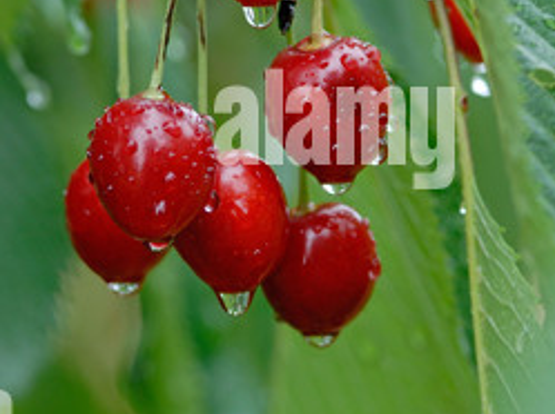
(1) How wide must the gripper open to fit around the red cherry @ (x=330, y=107)? Answer in a sentence.
Solution: It's about 0.8 inches across.
(2) Looking at the cherry @ (x=152, y=165), how wide is it? Tell me briefly.
Solution: Something like 0.8 inches.
(3) the depth at the cluster of red cherry @ (x=239, y=190)? Tell me briefly.
Solution: Maybe 12.1 inches.
(4) what depth is the red cherry @ (x=330, y=107) at
Answer in a sentence.
Solution: I'd estimate 11.7 inches.
